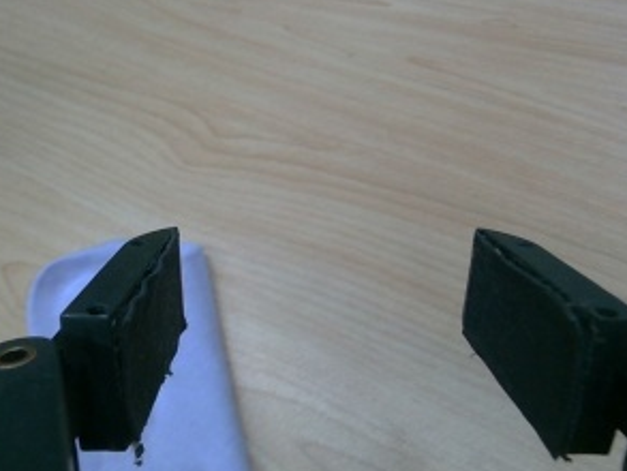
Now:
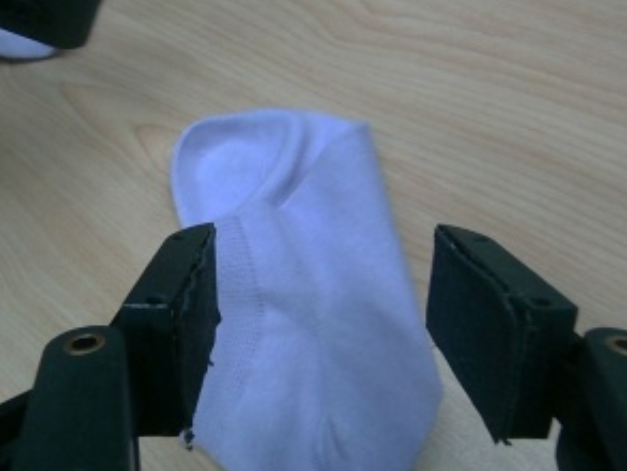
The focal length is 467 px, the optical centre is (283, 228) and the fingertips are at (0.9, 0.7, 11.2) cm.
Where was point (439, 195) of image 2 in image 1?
[266, 305]
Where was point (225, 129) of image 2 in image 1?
[80, 263]
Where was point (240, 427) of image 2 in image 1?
out of view
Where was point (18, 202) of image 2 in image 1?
out of view
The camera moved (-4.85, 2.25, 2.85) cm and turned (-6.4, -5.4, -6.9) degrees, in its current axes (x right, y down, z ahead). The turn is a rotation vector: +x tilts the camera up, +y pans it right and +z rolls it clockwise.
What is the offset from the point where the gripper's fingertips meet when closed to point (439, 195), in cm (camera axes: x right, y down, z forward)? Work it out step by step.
Same point in image 1: (266, 305)
Lens distortion: small
Corrected for the turn = (266, 305) rotated by (6.4, 5.4, 6.9) degrees = (304, 252)
Disparity in x = 304 - 439 = -135 px
Pixels from centre = 304 - 283 = 21 px
Depth = (focal length * move right - pixels from centre * move ahead) / disparity = (467 * (-4.85) - 21 * 2.85) / (-135) = (-2264.95 - 59.85) / (-135) = -2324.8 / (-135) = 17.2 cm
Right of the camera = (x - centre x) * depth / focal length = (439 - 283) * 17.2 / 467 = 5.7 cm
Down from the camera = (y - centre y) * depth / focal length = (195 - 228) * 17.2 / 467 = -1.2 cm
Offset = (right, down, depth) - fingertips = (5.7, -1.2, 17.2) - (0.9, 0.7, 11.2) = (4.8, -1.9, 6.0) cm
Between the fingers? no
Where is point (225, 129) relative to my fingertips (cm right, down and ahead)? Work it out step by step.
Same point in image 1: (80, 263)
Lens distortion: small
Corrected for the turn = (80, 263) rotated by (6.4, 5.4, 6.9) degrees = (131, 189)
Disparity in x = 131 - 225 = -94 px
Pixels from centre = 131 - 283 = -152 px
Depth = (focal length * move right - pixels from centre * move ahead) / disparity = (467 * (-4.85) - (-152) * 2.85) / (-94) = (-2264.95 - (-433.2)) / (-94) = -1831.75 / (-94) = 19.5 cm
Right of the camera = (x - centre x) * depth / focal length = (225 - 283) * 19.5 / 467 = -2.4 cm
Down from the camera = (y - centre y) * depth / focal length = (129 - 228) * 19.5 / 467 = -4.1 cm
Offset = (right, down, depth) - fingertips = (-2.4, -4.1, 19.5) - (0.9, 0.7, 11.2) = (-3.3, -4.8, 8.3) cm
Between the fingers? no
